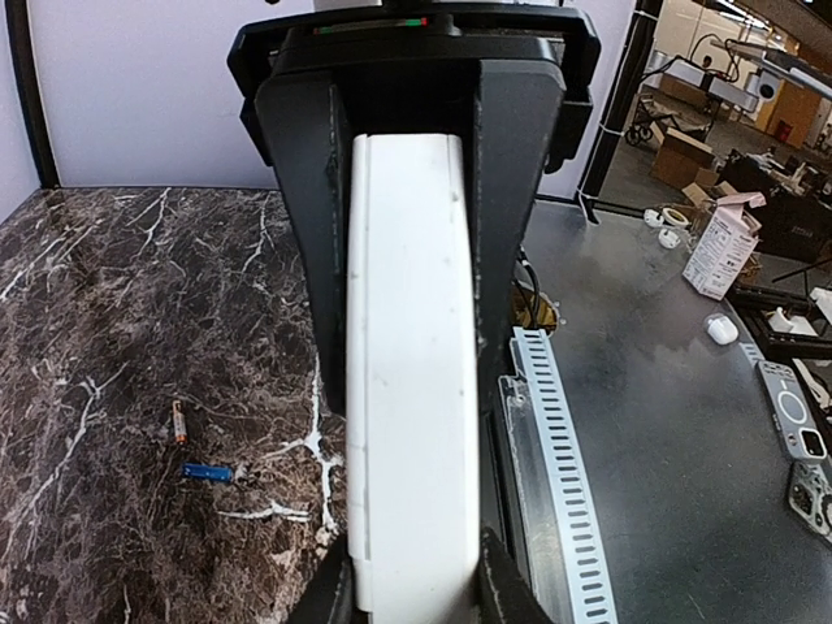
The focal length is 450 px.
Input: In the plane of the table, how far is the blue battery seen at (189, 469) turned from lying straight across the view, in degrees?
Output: 4°
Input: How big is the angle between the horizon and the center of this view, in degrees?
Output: 42°
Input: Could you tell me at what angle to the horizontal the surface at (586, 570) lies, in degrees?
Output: 0°
